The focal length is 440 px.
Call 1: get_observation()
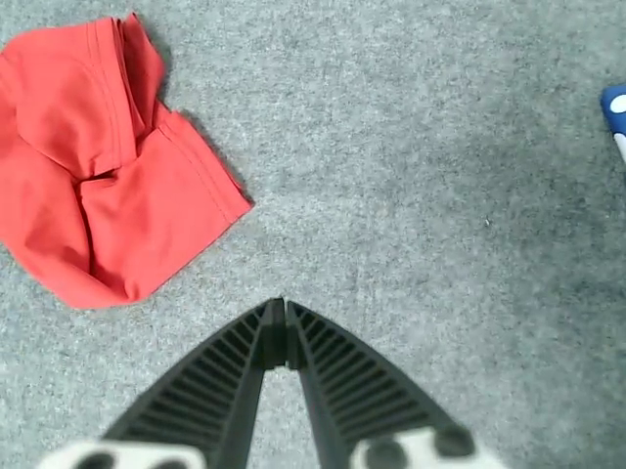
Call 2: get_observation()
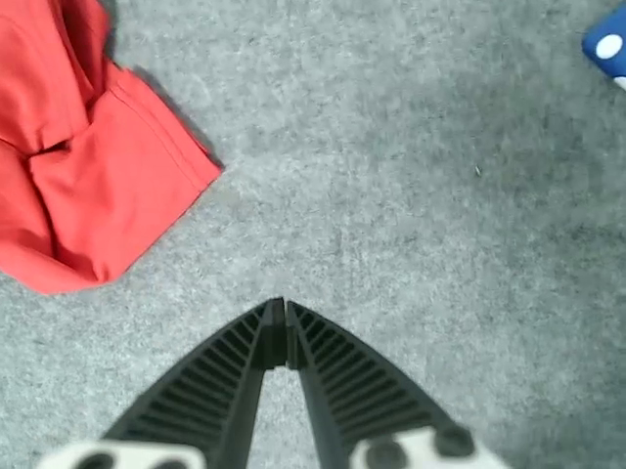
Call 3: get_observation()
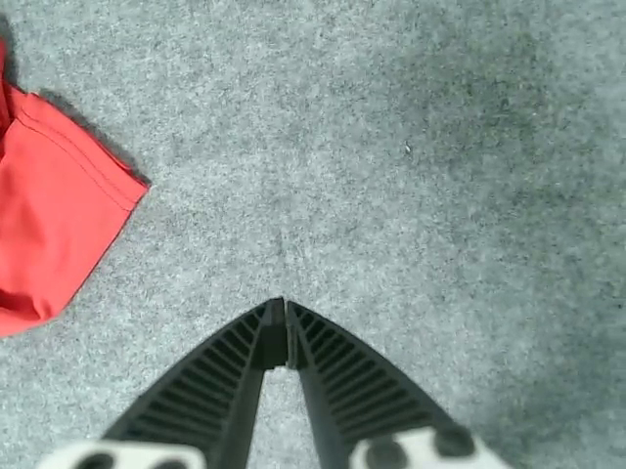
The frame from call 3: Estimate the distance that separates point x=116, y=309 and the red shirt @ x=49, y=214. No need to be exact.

about 0.07 m

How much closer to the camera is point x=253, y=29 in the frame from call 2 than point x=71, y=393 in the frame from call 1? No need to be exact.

0.05 m

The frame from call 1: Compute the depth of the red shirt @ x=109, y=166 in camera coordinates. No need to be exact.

about 0.31 m

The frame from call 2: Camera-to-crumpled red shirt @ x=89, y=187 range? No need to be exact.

about 0.29 m

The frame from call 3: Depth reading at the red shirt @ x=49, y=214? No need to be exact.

about 0.27 m

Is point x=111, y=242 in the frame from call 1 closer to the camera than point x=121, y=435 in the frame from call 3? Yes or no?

no

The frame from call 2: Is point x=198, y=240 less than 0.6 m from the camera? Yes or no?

yes

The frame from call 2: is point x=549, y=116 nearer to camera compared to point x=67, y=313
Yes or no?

yes

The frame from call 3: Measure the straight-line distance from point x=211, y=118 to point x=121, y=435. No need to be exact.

about 0.21 m

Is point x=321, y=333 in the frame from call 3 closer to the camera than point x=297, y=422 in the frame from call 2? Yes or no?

yes

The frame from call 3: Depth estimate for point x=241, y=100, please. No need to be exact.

about 0.26 m

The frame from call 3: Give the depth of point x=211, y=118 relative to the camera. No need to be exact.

about 0.26 m

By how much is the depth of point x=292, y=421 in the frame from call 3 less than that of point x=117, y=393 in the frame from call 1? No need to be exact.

0.05 m

